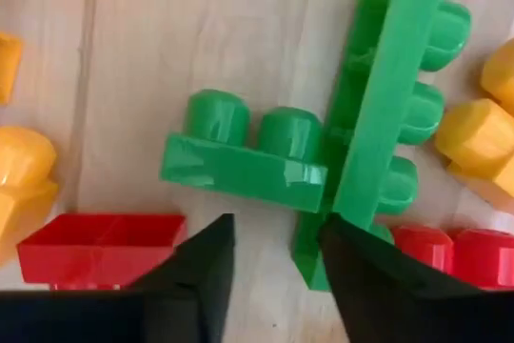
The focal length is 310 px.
1. Move the end effector until it points at the red block near (91, 252) — how far in each direction, sideways and vertical, in inches?
Left by 2.9 in, down by 0.6 in.
2. Move the end effector until it points at the small yellow block near (0, 189) — how far in each direction, sideways and vertical, in inches?
Left by 4.3 in, up by 0.3 in.
3. depth from camera for the small yellow block near (0, 189)
[inches]
4.7 in.
4. Robot, how far forward along the gripper's pointing direction is the red block near (91, 252) from your fingertips, in inches?
0.3 in.
